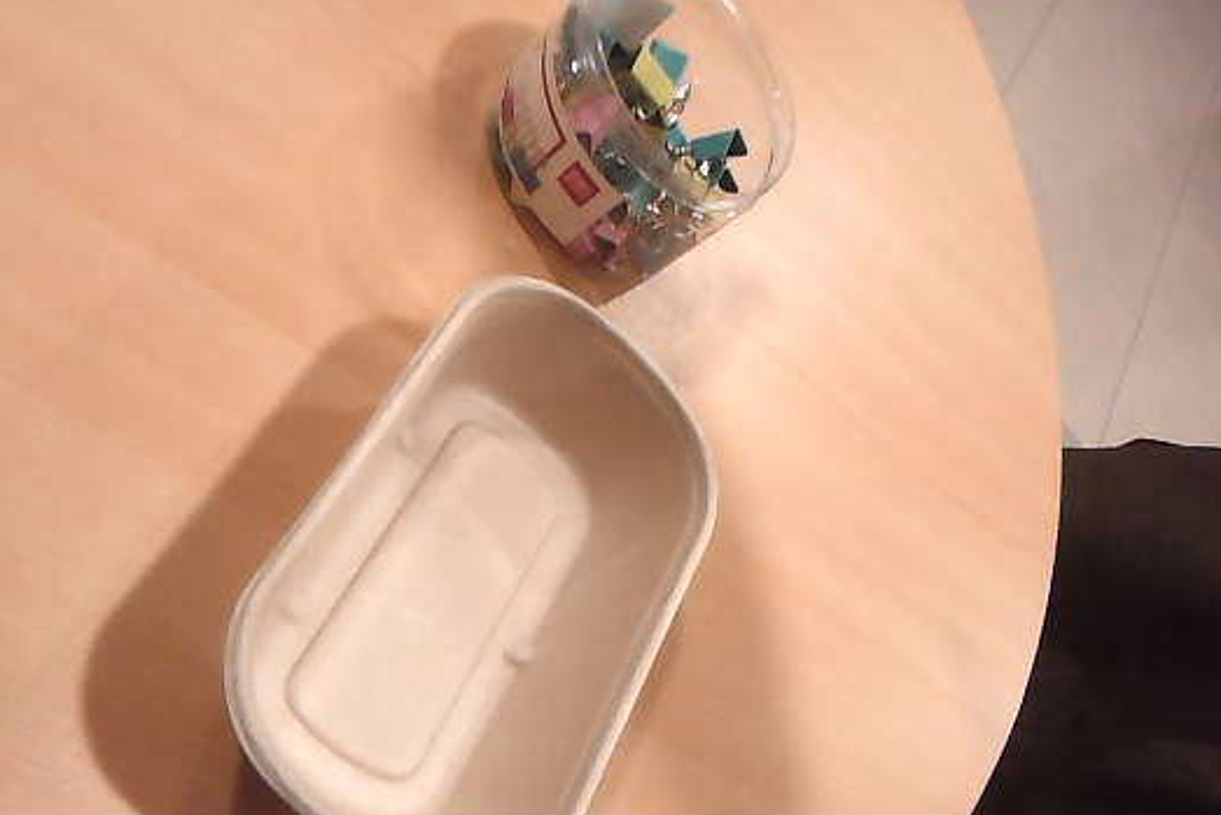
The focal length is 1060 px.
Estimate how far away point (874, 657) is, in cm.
45.8
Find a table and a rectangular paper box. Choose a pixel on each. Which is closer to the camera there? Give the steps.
Table: at (8, 323), depth ≈ 29.1 cm
Rectangular paper box: at (475, 580), depth ≈ 35.0 cm
Compare the depths: 29.1 < 35.0
Closer to the camera: table
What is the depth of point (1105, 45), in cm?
234.1
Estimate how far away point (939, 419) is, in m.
0.527
